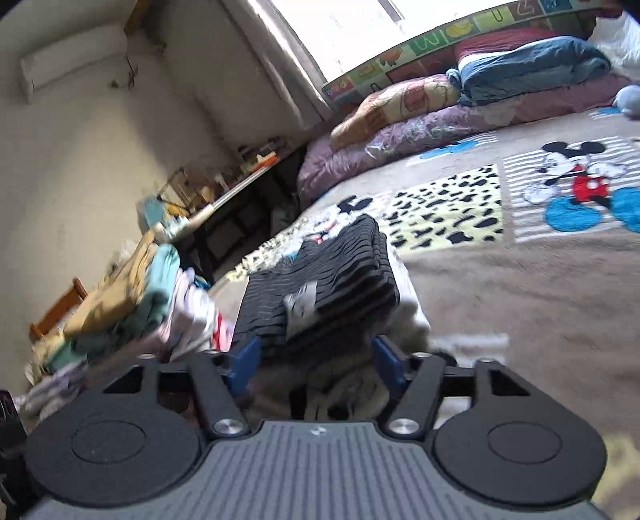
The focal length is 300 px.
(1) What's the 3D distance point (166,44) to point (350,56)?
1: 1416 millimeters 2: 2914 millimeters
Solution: 1
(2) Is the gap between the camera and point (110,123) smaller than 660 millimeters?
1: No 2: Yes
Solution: 1
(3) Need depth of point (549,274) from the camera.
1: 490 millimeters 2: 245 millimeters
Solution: 2
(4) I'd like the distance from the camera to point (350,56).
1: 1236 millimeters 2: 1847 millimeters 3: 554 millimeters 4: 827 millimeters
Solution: 1
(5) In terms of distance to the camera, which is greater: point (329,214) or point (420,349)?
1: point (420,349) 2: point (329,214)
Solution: 2
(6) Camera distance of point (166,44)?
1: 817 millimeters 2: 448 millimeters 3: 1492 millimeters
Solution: 3
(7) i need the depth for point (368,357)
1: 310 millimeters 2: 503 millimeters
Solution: 1
